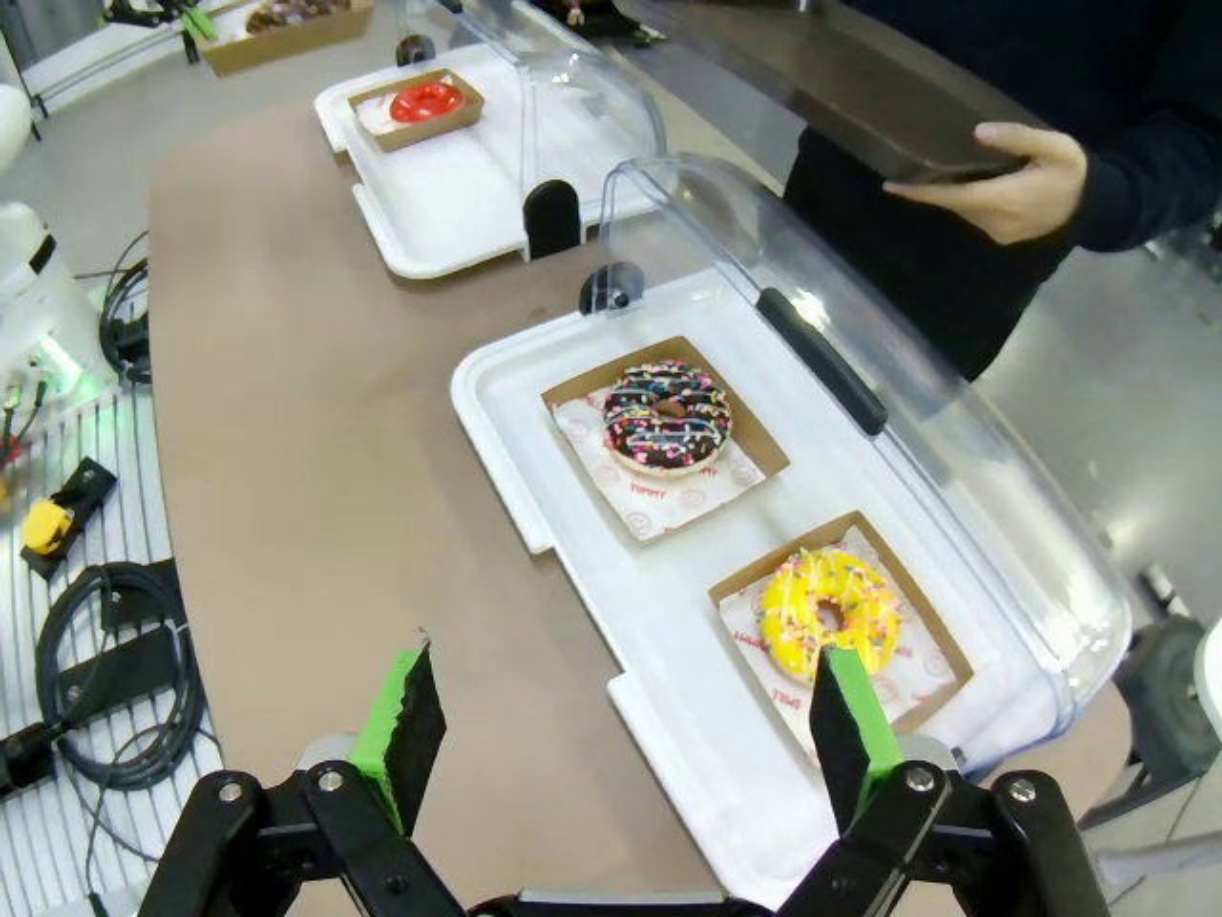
Suppose the red-glazed donut at column 426, row 100 leans over sideways onto the yellow donut at column 825, row 581. Which side of the red-glazed donut at column 426, row 100 should be propped, right or left, camera's view?
right
Suppose the yellow donut at column 825, row 581 gets bumped leftward in the photo. Does that move it toward the centre?
yes
With only the camera's flash lighting them and equally reflective surfaces, which should I tell someone will look dimmer, the red-glazed donut at column 426, row 100 or the yellow donut at column 825, row 581?
the red-glazed donut
A shout from the camera bounces off each object. Which of the sprinkled chocolate donut at column 669, row 425 or the red-glazed donut at column 426, row 100 sends its echo back slower?
the red-glazed donut
